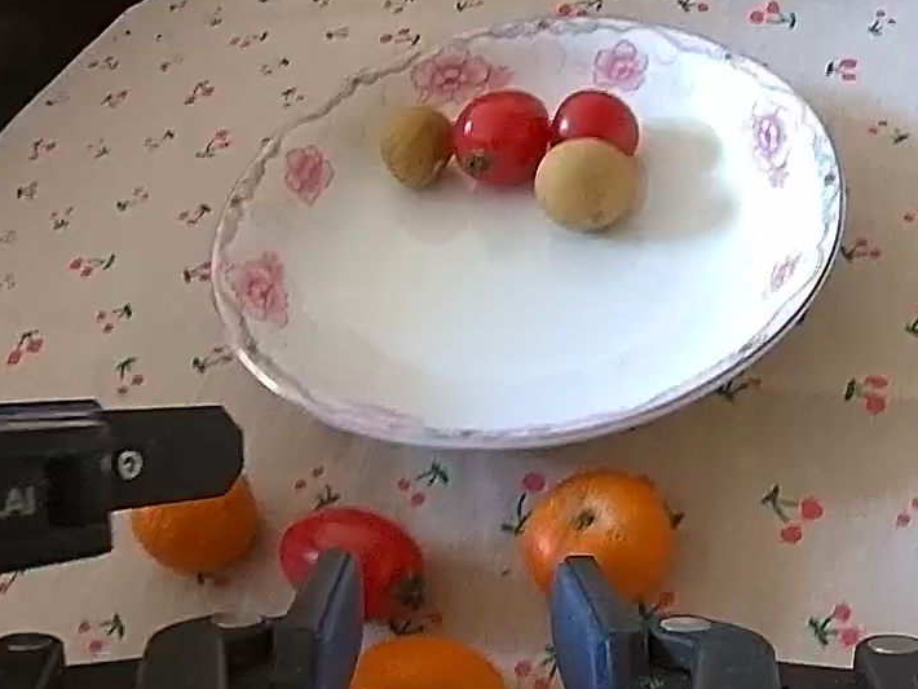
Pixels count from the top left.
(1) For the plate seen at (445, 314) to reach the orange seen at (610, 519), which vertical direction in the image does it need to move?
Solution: down
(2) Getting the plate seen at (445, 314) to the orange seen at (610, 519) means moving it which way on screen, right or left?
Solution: right
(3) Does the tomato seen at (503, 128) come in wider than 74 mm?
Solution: no
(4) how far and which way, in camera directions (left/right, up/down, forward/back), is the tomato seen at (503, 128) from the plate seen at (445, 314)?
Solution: 19 mm right, 61 mm up, 16 mm forward
